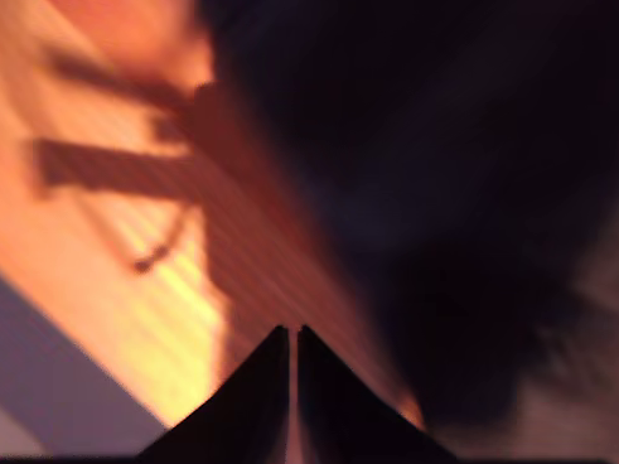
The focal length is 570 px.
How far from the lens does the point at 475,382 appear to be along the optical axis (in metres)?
0.17

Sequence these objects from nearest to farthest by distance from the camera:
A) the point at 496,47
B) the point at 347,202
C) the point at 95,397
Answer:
1. the point at 496,47
2. the point at 347,202
3. the point at 95,397

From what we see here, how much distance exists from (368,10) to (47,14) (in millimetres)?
85

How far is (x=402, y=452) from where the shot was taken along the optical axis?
8.0 centimetres

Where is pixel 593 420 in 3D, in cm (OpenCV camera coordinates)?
(7.7, 5.1, 16.2)

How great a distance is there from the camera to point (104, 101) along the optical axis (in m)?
0.16

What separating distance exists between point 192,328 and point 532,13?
0.13 metres

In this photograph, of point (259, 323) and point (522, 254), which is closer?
point (522, 254)

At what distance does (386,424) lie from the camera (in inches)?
3.47

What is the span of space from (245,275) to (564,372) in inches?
3.58

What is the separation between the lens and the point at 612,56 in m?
0.12

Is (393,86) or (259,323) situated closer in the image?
(393,86)

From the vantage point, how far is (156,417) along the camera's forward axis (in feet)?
0.68

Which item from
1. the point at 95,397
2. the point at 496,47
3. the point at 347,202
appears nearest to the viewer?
the point at 496,47

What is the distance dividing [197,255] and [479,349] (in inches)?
3.35

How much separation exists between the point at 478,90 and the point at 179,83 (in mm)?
74

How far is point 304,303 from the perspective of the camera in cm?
16.9

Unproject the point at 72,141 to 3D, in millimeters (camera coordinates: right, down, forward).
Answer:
(-69, -26, 165)

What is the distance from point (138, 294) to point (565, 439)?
134 millimetres

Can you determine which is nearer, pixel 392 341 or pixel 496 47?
pixel 496 47

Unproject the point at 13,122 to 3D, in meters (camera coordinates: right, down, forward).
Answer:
(-0.088, -0.033, 0.167)

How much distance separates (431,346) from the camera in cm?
16.5

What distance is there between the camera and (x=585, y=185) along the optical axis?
135 mm
